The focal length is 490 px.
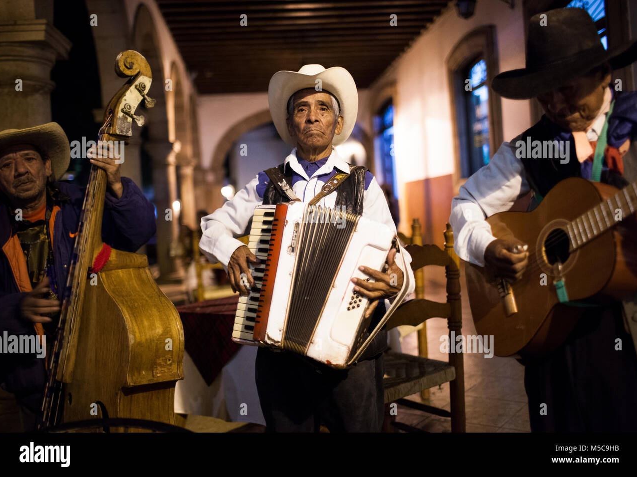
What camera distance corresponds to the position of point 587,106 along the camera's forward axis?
1.33m

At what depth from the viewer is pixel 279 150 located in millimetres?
22909

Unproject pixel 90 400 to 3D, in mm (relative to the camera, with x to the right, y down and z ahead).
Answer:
(-803, 570, 1720)

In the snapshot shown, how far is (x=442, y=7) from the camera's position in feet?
28.3

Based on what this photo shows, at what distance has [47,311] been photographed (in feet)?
5.82

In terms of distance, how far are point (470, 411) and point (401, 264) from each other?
1976 mm

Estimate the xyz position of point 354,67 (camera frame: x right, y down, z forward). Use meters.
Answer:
(0.92, -4.31, 12.29)

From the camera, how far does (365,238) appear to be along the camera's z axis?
5.00 ft

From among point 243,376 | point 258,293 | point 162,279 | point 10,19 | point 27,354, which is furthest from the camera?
point 162,279

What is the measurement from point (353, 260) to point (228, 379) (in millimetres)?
1451

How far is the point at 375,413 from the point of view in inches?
67.1

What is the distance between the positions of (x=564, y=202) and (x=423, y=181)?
30.0 feet

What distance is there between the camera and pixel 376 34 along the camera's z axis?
9951 mm

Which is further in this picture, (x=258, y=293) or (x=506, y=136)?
(x=506, y=136)

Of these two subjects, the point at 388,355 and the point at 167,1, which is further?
the point at 167,1

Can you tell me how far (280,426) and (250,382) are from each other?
0.93 meters

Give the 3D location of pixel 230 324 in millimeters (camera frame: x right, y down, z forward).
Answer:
(-465, 451, 2573)

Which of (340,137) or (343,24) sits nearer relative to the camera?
(340,137)

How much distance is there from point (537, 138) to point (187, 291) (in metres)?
6.98

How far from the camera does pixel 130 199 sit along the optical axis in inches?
72.6

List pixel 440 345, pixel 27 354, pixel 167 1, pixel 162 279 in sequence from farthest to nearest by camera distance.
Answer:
pixel 162 279 → pixel 167 1 → pixel 440 345 → pixel 27 354

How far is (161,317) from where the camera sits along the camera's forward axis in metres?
1.70

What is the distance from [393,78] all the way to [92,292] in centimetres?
1153
